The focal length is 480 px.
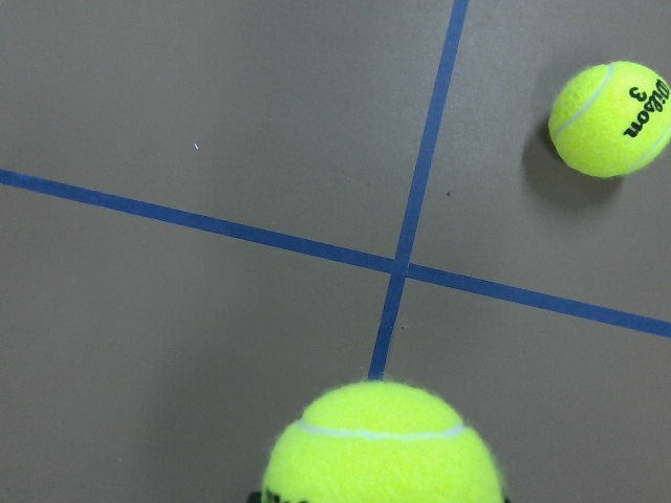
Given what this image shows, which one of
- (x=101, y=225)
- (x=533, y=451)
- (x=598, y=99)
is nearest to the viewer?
(x=598, y=99)

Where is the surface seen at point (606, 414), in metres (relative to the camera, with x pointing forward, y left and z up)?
(0.315, -0.177, -0.108)

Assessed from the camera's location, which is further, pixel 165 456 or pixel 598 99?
pixel 165 456

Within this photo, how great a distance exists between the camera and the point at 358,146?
0.336m

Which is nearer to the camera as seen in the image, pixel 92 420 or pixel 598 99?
pixel 598 99

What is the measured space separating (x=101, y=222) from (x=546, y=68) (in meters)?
0.328

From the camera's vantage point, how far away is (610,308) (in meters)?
0.322

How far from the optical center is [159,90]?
1.121ft

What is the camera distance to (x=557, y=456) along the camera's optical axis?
1.025 ft

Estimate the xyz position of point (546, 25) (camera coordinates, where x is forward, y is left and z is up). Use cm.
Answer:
(34.2, -15.0, 15.9)

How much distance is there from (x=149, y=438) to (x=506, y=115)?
1.070 feet

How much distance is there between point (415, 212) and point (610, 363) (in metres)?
0.162

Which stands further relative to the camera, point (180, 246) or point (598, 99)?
point (180, 246)

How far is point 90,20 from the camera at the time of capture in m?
0.348

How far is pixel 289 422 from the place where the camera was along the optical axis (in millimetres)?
318

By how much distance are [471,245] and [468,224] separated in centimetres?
1.4

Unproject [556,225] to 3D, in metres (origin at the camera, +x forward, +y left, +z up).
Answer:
(0.328, -0.149, 0.016)

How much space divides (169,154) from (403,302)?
0.627ft

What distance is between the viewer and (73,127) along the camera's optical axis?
1.116 feet

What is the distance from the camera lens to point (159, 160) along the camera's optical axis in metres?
0.337

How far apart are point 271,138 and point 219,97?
47 mm

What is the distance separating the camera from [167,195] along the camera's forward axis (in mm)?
335

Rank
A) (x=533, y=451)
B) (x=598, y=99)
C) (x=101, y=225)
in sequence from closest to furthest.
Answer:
1. (x=598, y=99)
2. (x=533, y=451)
3. (x=101, y=225)
